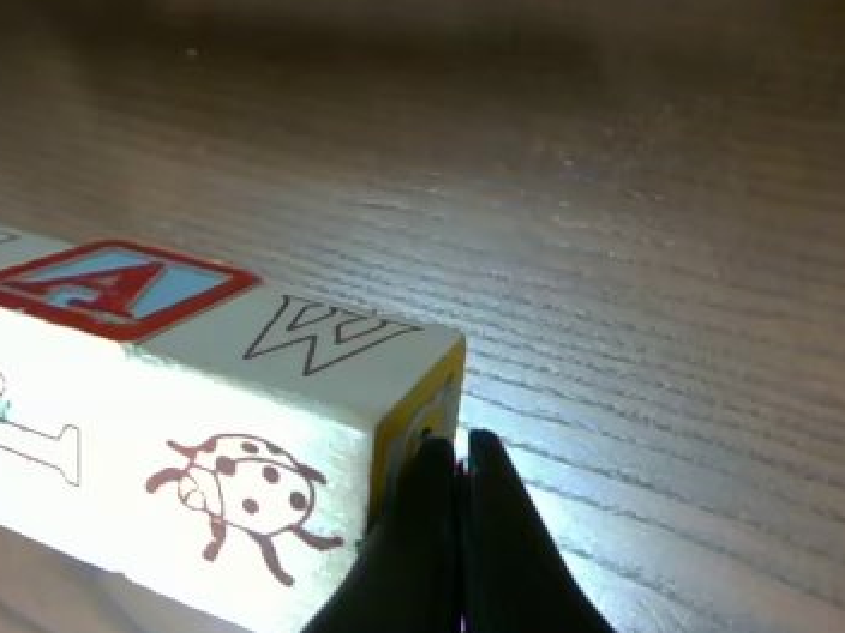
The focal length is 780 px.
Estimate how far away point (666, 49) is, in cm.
17.9
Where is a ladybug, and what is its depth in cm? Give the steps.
Pixel: (243, 483)
Edge pixels: (172, 468), (333, 548)
Size in pixels = √((333 − 172)² + (548 − 468)²) = 180 px
True size ≈ 2.1 cm
Depth = focal length × true size / size in pixels = 780 × 2.1 / 180 = 9.1 cm
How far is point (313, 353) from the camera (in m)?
0.094
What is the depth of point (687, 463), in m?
0.185
